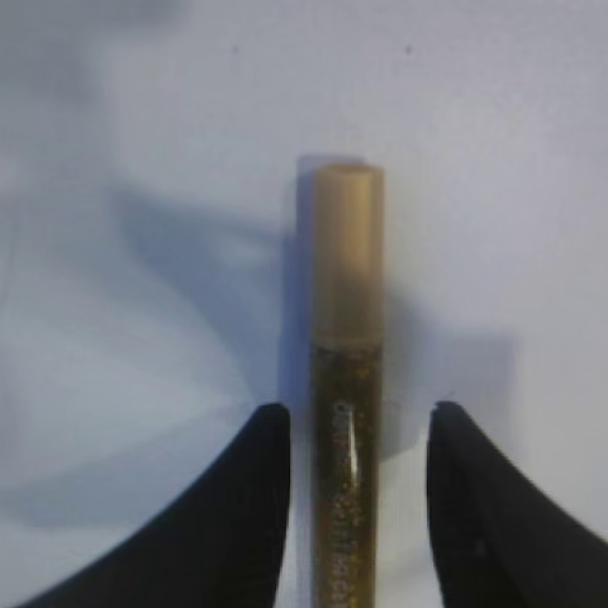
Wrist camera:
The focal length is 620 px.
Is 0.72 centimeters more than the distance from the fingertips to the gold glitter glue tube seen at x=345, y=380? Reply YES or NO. NO
